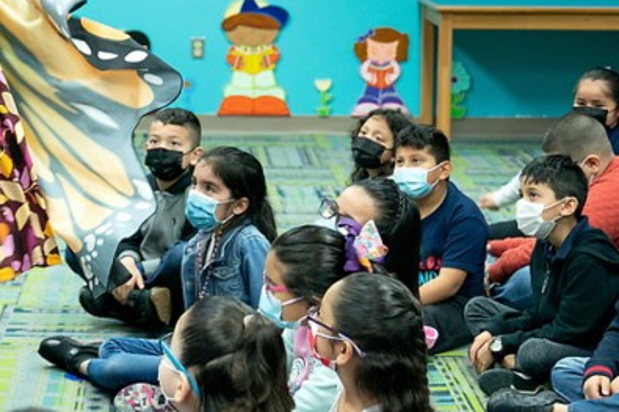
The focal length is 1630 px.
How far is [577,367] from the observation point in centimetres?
411

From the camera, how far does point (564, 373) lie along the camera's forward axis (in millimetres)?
4102

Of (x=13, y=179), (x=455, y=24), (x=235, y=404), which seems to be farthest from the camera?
(x=455, y=24)

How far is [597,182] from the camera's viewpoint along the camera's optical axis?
4674 millimetres

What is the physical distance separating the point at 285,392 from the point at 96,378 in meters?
1.71

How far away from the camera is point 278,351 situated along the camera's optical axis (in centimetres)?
263

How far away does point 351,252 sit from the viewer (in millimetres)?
3967

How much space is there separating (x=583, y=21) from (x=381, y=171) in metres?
3.07

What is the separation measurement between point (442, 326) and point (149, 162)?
3.23ft

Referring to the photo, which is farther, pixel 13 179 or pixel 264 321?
pixel 13 179

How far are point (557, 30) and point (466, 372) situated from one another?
165 inches

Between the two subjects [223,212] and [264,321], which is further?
[223,212]

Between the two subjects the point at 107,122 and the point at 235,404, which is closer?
the point at 235,404

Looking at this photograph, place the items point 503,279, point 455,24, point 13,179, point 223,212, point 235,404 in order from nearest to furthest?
point 235,404 < point 13,179 < point 223,212 < point 503,279 < point 455,24

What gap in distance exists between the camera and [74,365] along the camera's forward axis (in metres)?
4.37

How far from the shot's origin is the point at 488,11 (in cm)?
786

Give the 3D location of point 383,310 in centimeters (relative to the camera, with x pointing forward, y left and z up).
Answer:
(286, -13, -18)

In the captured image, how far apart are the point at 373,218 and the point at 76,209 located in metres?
1.07

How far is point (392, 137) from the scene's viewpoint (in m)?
5.08

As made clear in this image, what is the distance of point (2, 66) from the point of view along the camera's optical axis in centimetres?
346

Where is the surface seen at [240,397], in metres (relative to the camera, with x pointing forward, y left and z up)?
(2.55, 0.11, -0.29)

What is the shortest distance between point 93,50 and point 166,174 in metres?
1.40

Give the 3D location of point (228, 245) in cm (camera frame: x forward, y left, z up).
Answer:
(432, 22, -10)
